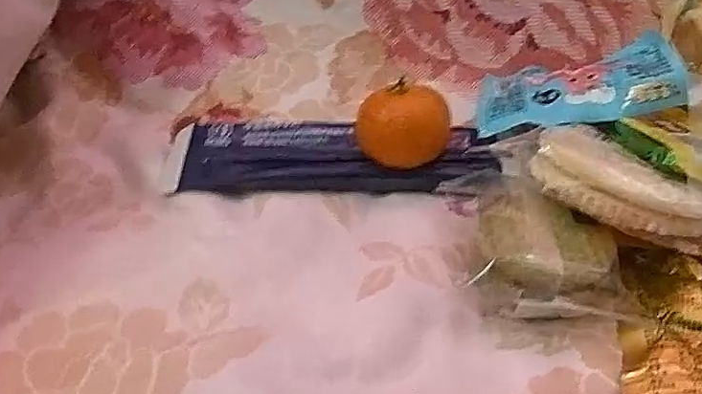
The dark blue bar, compared to the round cracker pack, appears on the left side in the image.
From the camera's view, relative to the round cracker pack, the small orange at (401, 124) is on the left.
Looking at the image, the small orange at (401, 124) is positioned relative to the round cracker pack in this vertical direction: up.
